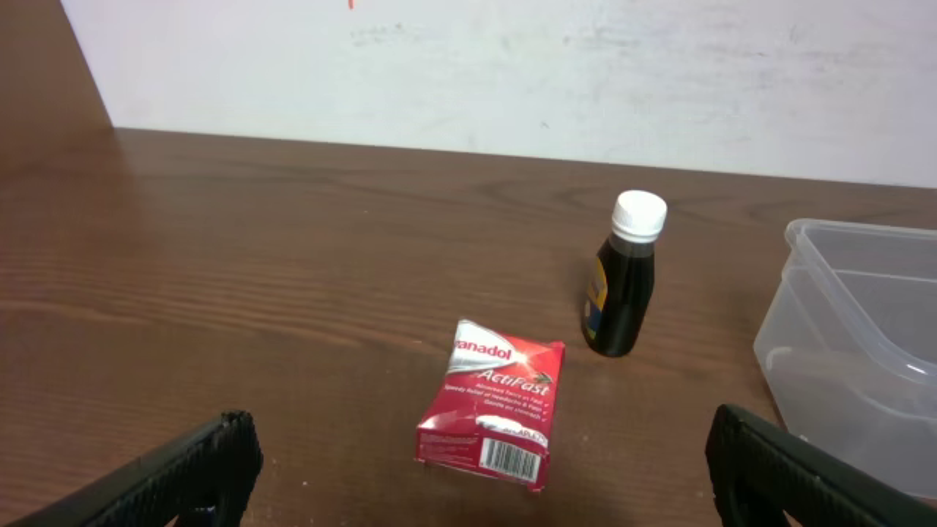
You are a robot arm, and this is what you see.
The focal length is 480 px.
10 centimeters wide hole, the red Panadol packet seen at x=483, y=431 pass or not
yes
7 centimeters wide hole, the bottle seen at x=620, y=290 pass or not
yes
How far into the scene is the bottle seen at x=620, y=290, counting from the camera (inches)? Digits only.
11.5
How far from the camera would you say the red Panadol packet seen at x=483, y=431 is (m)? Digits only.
0.241
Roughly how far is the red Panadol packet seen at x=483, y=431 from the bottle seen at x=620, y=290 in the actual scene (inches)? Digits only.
4.8
